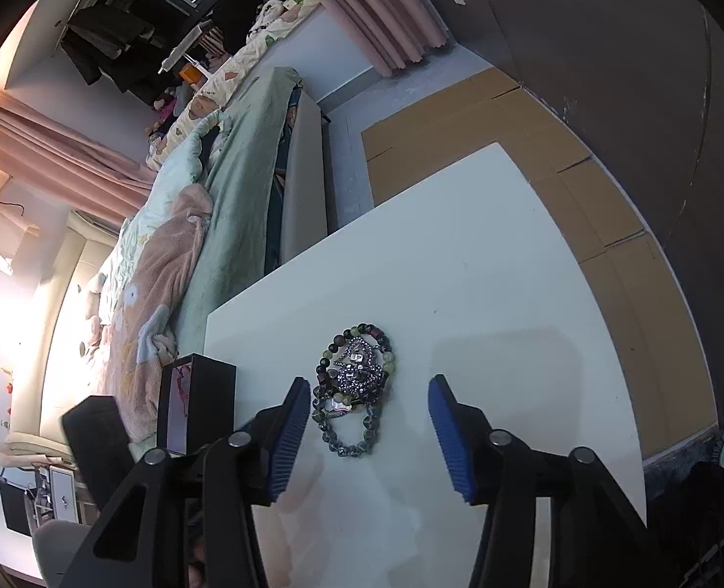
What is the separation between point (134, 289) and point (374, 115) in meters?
1.223

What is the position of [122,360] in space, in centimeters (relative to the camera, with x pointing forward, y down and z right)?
(44.6, 12.6, -47.9)

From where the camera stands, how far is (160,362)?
0.440m

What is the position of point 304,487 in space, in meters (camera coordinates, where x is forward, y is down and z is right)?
(0.215, 0.166, -0.051)

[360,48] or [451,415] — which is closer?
[451,415]

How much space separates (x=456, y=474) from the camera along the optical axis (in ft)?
0.247

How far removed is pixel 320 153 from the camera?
3.661 feet

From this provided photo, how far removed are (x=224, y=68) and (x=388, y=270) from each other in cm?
172.0

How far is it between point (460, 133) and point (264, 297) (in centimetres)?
88.6

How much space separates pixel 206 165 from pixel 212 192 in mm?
190

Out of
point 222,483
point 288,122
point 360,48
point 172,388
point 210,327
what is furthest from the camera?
point 360,48

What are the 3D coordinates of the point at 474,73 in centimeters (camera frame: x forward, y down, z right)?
(96.0, -95.1, 47.2)

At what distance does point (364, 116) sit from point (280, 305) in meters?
1.305

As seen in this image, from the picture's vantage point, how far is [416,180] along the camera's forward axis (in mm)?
912

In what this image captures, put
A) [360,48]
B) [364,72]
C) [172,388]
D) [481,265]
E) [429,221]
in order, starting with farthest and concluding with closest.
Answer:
[364,72] → [360,48] → [172,388] → [429,221] → [481,265]

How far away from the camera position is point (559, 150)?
0.635 meters

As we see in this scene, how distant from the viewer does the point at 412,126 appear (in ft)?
3.396

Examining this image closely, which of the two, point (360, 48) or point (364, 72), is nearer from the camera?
point (360, 48)

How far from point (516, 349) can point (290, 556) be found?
266 mm

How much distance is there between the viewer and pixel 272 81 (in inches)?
40.16

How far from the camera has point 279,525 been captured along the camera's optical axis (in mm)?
212

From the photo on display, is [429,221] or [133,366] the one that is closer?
[429,221]

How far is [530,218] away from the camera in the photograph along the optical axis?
0.611 feet
